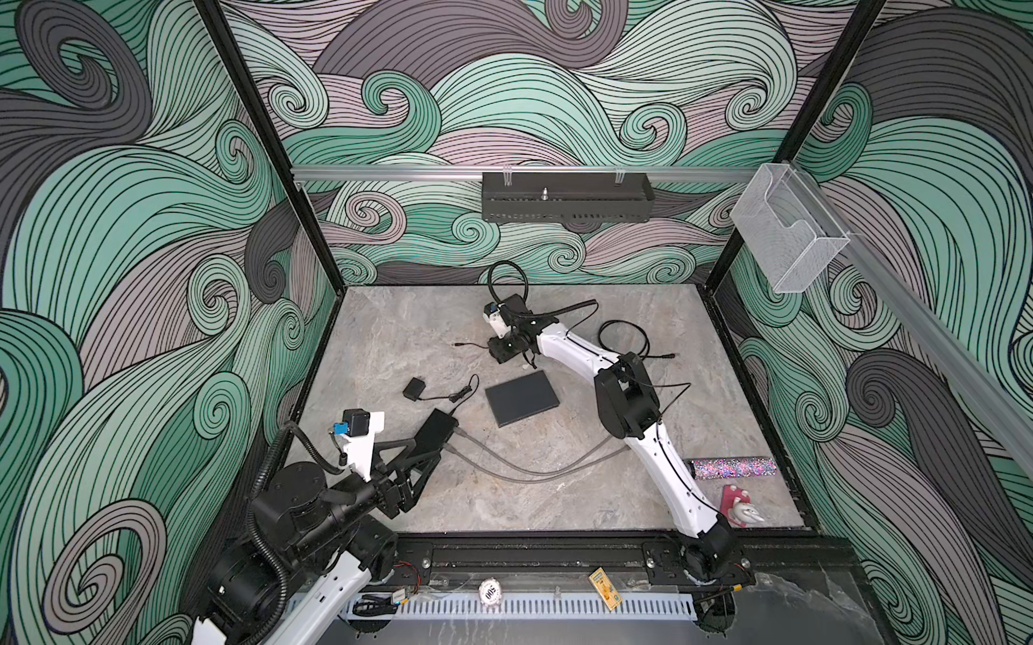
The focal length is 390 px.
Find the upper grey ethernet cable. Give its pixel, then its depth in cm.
(462, 434), 92.2 cm
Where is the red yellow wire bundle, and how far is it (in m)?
(401, 563), 0.738 m
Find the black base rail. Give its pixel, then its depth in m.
(545, 560), 0.764 m
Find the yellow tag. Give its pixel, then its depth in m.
(606, 589), 0.711 m
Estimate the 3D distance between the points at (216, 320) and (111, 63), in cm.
42.0
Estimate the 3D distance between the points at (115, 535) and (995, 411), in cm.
123.1
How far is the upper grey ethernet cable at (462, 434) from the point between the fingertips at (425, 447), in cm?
31.8
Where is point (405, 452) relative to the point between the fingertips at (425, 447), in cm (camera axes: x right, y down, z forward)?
-3.5, 1.2, 1.2
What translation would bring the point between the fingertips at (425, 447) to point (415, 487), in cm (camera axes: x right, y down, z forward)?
-0.3, 3.7, -5.9
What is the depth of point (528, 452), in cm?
89.6
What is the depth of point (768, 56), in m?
0.80
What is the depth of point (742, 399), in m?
0.99
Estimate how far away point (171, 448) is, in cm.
65.7
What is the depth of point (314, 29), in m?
0.77
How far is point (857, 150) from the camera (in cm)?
77.1
